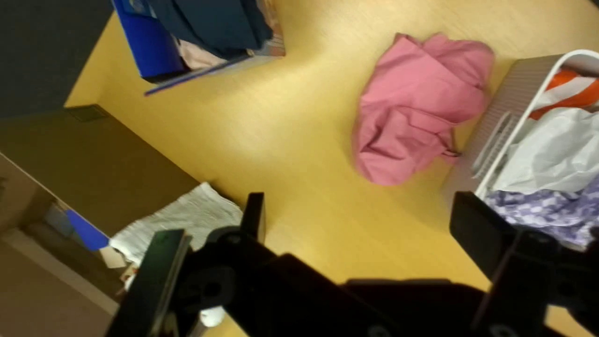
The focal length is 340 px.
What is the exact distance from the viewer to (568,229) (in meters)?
0.47

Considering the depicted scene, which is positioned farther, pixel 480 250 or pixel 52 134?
pixel 52 134

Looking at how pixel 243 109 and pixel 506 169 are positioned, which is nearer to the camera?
pixel 506 169

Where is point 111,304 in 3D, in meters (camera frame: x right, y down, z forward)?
(-0.431, 0.311, 0.789)

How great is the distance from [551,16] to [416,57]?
0.701 ft

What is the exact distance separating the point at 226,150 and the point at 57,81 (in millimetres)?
1256

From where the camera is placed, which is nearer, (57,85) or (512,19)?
(512,19)

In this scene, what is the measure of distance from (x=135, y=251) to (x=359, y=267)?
17.28 inches

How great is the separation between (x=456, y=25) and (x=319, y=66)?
0.23 metres

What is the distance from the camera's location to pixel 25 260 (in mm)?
746

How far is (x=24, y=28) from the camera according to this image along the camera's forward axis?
147.3 cm

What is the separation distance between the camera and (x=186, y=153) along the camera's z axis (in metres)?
0.73

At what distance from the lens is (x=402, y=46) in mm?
556

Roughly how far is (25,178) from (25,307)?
0.26 metres

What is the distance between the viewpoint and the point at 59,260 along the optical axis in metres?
0.79

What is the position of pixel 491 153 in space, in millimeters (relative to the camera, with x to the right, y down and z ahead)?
(273, -22, 488)

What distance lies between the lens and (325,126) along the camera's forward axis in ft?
2.15

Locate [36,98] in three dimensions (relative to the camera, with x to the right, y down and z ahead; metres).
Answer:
(-1.191, -0.316, 1.558)

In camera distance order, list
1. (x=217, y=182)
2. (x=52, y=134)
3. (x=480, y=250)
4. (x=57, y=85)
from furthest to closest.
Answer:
(x=57, y=85), (x=217, y=182), (x=52, y=134), (x=480, y=250)

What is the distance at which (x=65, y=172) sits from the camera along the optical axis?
0.55 m

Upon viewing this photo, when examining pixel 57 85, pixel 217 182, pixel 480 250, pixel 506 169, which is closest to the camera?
pixel 480 250

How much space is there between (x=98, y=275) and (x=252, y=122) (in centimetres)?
53.7

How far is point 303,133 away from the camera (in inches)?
26.29
